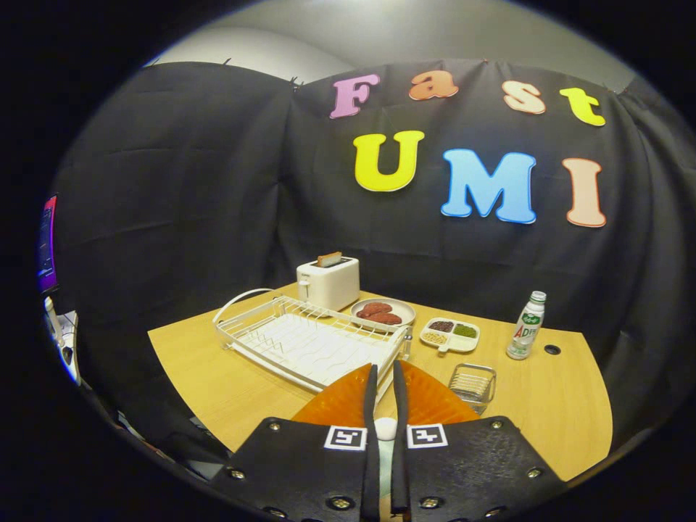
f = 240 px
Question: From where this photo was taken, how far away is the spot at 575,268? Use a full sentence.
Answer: From the look of it, the spot at 575,268 is 52.4 cm from the camera.

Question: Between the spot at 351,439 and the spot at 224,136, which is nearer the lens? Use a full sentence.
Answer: Checking the spot at 224,136 against the spot at 351,439, the one with less depth is the spot at 351,439.

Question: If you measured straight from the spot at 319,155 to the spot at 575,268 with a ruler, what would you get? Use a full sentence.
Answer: The real-world distance between the spot at 319,155 and the spot at 575,268 is approximately 115.3 cm.

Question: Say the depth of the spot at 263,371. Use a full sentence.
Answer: Relative to the camera, the spot at 263,371 sits at a depth of 42.7 cm.

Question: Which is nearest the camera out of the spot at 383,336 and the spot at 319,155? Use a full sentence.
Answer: For the spot at 383,336 versus the spot at 319,155, closer to the camera is the spot at 383,336.

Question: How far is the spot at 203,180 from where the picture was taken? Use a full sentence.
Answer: From the viewpoint of this photo, the spot at 203,180 is 81.5 cm away.

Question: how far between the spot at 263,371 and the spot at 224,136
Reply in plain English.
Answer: Straight-line distance, the spot at 263,371 to the spot at 224,136: 102.8 cm.

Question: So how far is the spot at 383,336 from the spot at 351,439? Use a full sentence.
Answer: The Euclidean distance from the spot at 383,336 to the spot at 351,439 measures 53.8 cm.

